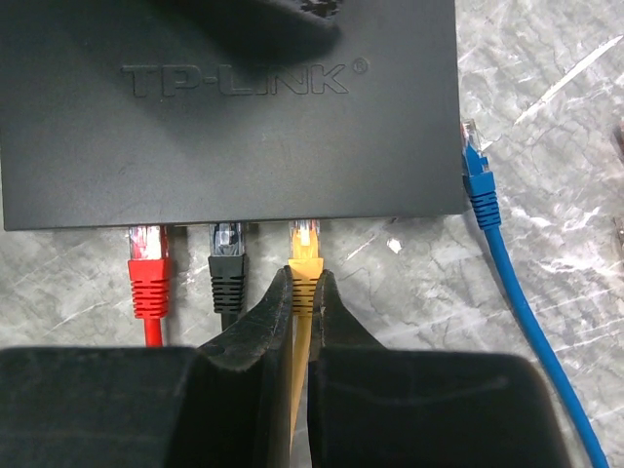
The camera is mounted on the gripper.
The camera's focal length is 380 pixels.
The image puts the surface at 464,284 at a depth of 16cm.
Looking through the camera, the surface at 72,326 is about 15cm away.
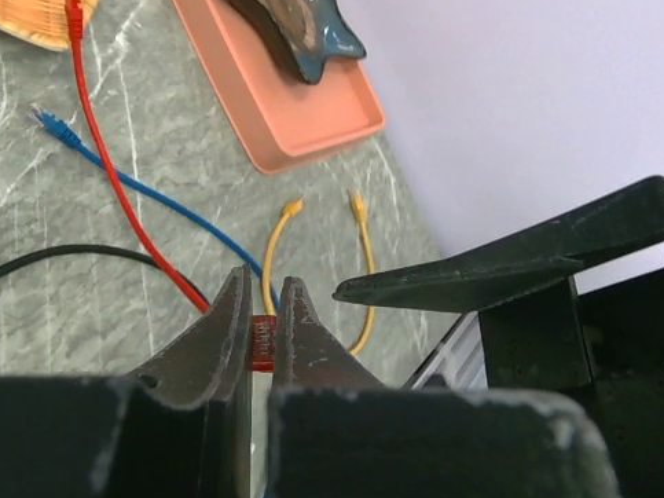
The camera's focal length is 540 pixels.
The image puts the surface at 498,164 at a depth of 74cm.
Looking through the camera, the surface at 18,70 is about 37cm away.
